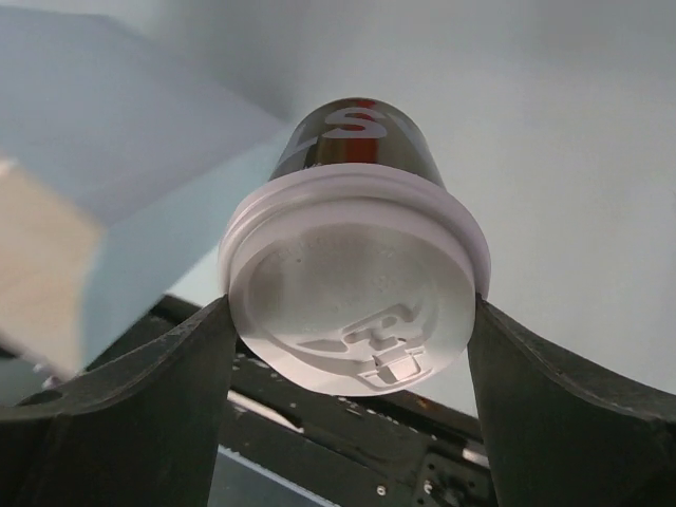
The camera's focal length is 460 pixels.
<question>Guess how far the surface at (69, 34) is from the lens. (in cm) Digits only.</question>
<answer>38.7</answer>
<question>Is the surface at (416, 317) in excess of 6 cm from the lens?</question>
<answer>Yes.</answer>
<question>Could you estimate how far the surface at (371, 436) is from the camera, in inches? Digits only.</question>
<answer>18.5</answer>
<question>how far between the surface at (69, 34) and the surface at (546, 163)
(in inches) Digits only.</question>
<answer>16.5</answer>
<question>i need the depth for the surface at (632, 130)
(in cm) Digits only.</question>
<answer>35.7</answer>
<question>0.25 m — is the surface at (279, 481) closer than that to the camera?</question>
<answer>No.</answer>
